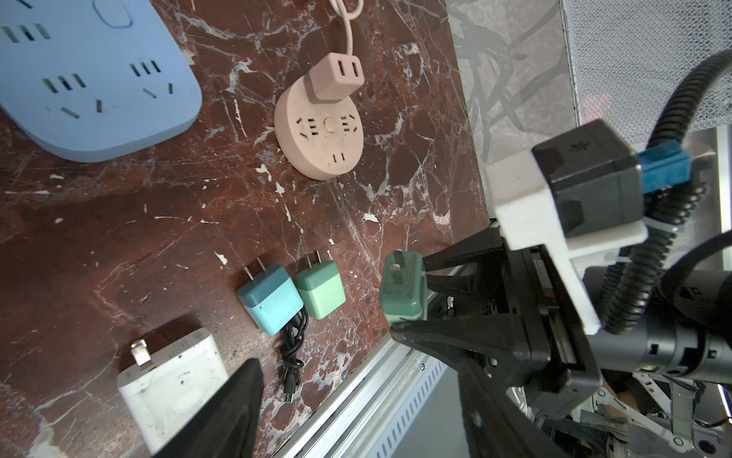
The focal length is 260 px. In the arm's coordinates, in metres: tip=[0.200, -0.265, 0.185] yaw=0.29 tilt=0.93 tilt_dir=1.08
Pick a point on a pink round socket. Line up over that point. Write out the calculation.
Pink round socket: at (318, 134)
Where the gripper would land: (219, 315)
Error right in the image ≈ 0.072 m
Error up in the image ≈ 0.165 m
Image right, in the arm's axes = (cos(yaw), sin(yaw)) = (cos(0.29), sin(0.29)) = (0.958, 0.286)
Image up, in the arm's axes = (-sin(yaw), cos(yaw)) = (-0.286, 0.958)
Move = error right × image right + error up × image up = 0.072 × (0.958, 0.286) + 0.165 × (-0.286, 0.958) = (0.022, 0.179) m
Goal = tip + move = (0.200, -0.265) + (0.022, 0.179) = (0.222, -0.086) m
Length of the move = √(0.022² + 0.179²) = 0.180 m
Lined up before the move (within 0.02 m)? 0.180 ≥ 0.02, so no
